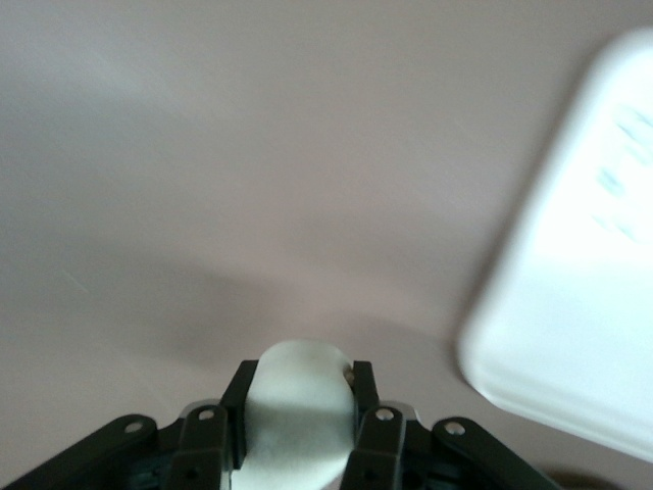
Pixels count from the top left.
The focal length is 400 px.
(1) i need the depth for the cream-white bun near (299, 409)
I need it in centimetres.
Solution: 13.3
(2) Give me the depth of the spot at (454, 76). I need it in centimetres.
Solution: 20.8
(3) Which of these two is further from the camera: the spot at (570, 58), the spot at (200, 428)?
Solution: spot at (570, 58)
(4) Give me the range from the camera to the spot at (588, 203). I need it in centimetres.
Solution: 22.2
(5) Please give distance of the spot at (214, 420) from the cream-white bun near (299, 409). I need it in centimetres.
Solution: 3.0
(6) Give me the range from the camera to the spot at (436, 475). I need it in centimetres.
Solution: 10.4
